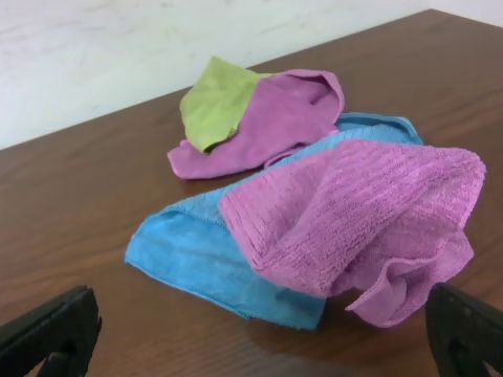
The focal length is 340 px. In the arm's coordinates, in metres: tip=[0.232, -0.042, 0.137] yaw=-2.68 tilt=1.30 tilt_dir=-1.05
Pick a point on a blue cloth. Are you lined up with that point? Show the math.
Blue cloth: at (187, 257)
Going straight down, the gripper lands: below the picture
Gap right in the picture ≈ -0.094 m
Gap up in the picture ≈ 0.139 m
Picture right, in the arm's axes = (cos(yaw), sin(yaw)) = (cos(-2.68), sin(-2.68)) = (-0.895, -0.445)
Picture up, in the arm's axes = (-sin(yaw), cos(yaw)) = (0.445, -0.895)
Move = gap right × picture right + gap up × picture up = -0.094 × (-0.895, -0.445) + 0.139 × (0.445, -0.895) = (0.146, -0.083) m
Goal = tip + move = (0.232, -0.042) + (0.146, -0.083) = (0.378, -0.125) m
Length of the move = √(0.146² + (-0.083)²) = 0.168 m
Lined up (within 0.02 m)? 0.168 ≥ 0.02, so no
